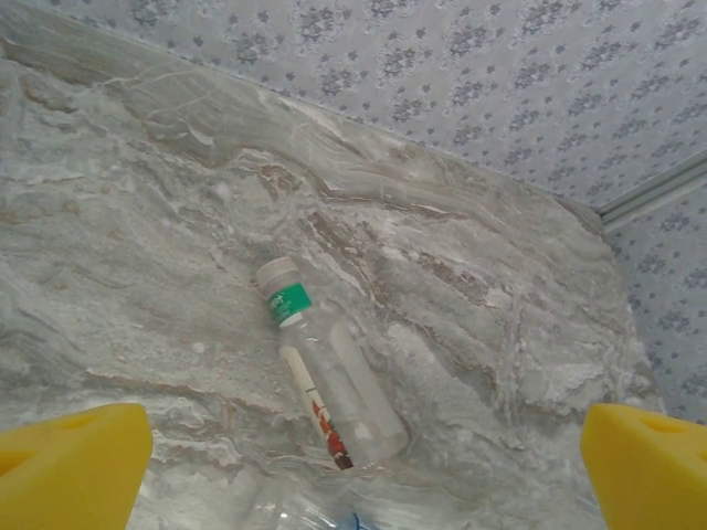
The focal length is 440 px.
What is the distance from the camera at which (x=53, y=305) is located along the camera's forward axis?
34.2 cm

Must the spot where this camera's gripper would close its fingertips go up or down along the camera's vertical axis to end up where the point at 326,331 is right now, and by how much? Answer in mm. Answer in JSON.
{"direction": "down", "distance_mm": 26}

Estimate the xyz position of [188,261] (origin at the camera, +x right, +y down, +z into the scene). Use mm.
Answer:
(-162, -4, 412)

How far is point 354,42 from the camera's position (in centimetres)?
52.3

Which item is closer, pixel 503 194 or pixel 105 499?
pixel 105 499

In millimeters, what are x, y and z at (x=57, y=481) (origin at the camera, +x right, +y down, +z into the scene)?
(-47, 34, 67)

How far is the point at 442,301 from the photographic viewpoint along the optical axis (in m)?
0.556

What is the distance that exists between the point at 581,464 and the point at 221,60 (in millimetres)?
693

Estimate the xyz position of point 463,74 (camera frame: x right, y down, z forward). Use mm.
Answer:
(140, -256, 576)

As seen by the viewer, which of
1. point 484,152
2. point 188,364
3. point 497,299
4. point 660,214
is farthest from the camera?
point 660,214

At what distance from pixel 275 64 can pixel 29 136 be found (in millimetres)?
284

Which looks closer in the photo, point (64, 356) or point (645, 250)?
point (64, 356)

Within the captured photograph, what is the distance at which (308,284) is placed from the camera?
1.534 ft

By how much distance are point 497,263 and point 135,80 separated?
52.1 centimetres

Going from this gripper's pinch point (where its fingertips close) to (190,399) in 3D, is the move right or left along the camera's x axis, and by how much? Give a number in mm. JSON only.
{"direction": "left", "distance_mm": 143}

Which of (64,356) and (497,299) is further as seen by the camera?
(497,299)

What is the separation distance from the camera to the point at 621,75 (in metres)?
0.593

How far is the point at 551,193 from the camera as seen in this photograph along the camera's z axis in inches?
32.12

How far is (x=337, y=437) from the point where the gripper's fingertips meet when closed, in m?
0.291

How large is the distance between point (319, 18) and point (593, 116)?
0.444 metres

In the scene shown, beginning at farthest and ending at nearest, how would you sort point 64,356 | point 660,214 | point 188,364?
point 660,214, point 188,364, point 64,356

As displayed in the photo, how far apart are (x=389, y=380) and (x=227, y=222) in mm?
240

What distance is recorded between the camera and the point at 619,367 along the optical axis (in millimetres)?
690

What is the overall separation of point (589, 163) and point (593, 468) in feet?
2.629

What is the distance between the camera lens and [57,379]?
32.4cm

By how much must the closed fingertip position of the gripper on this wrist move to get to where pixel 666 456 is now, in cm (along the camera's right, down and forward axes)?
(4.8, -0.5, -2.5)

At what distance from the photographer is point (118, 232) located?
39.0 cm
